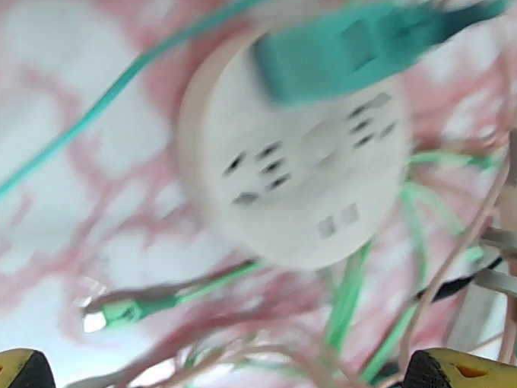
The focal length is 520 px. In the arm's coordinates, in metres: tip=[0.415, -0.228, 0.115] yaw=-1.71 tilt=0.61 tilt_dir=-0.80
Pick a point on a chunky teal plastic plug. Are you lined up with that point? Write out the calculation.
Chunky teal plastic plug: pixel (333, 55)
Going straight down, the gripper lands at: (86, 244)
Gap right in the picture: about 0.057 m
Gap up in the picture: about 0.066 m
Picture right, in the arm's axes = (cos(yaw), sin(yaw)) = (cos(-1.71), sin(-1.71)) = (-0.139, -0.990)
Picture up, in the arm's axes = (-sin(yaw), cos(yaw)) = (0.990, -0.139)
Move = gap right * picture right + gap up * picture up = 0.057 * (-0.139, -0.990) + 0.066 * (0.990, -0.139) = (0.057, -0.066) m
Goal = tip + move = (0.415, -0.228) + (0.057, -0.066) = (0.472, -0.294) m
Distance to move = sqrt(0.057^2 + (-0.066)^2) = 0.087 m
Lined up (within 0.02 m)? 0.087 >= 0.02, so no
